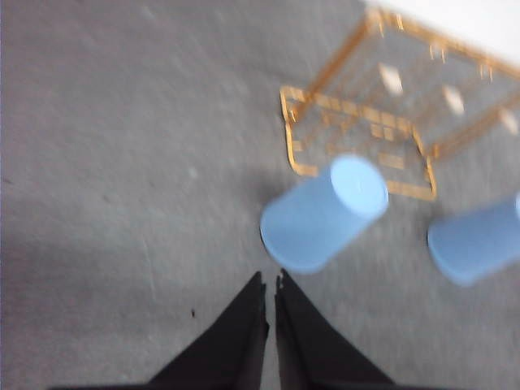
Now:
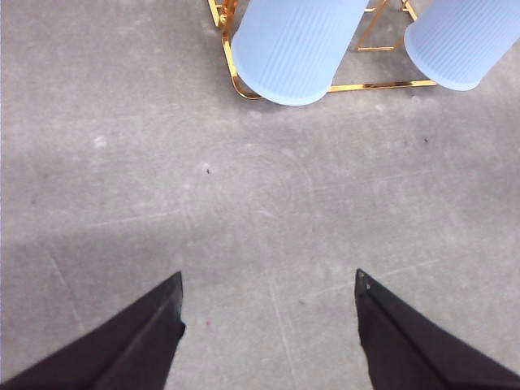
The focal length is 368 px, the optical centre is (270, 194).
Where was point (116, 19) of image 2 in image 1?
[219, 97]
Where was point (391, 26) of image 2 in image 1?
[403, 150]
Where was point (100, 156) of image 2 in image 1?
[191, 182]
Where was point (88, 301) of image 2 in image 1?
[162, 279]
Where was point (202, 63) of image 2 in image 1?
[270, 140]
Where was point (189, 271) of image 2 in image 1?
[235, 280]
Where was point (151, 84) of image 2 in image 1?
[234, 145]
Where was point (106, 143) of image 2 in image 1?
[196, 175]
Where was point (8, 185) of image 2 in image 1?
[127, 184]
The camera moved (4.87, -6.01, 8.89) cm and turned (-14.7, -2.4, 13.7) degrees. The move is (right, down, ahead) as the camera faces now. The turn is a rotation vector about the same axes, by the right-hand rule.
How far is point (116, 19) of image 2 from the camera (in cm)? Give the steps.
Same point in image 1: (219, 97)
Lens distortion: small
Without the rotation = (219, 97) rotated by (14.7, 2.4, -13.7) degrees = (195, 3)
Shift in x = 195 - 116 = 79 px
Pixels from centre = 195 - 270 = -75 px
Depth = (focal length * move right - pixels from centre * move ahead) / shift = (368 * 4.87 - (-75) * 8.89) / 79 = (1792.16 - (-666.75)) / 79 = 2458.91 / 79 = 31.1 cm
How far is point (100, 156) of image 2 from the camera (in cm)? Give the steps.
Same point in image 1: (191, 182)
Lens distortion: small
Without the rotation = (191, 182) rotated by (14.7, 2.4, -13.7) degrees = (192, 104)
Shift in x = 192 - 100 = 92 px
Pixels from centre = 192 - 270 = -78 px
Depth = (focal length * move right - pixels from centre * move ahead) / shift = (368 * 4.87 - (-78) * 8.89) / 92 = (1792.16 - (-693.42)) / 92 = 2485.58 / 92 = 27.0 cm
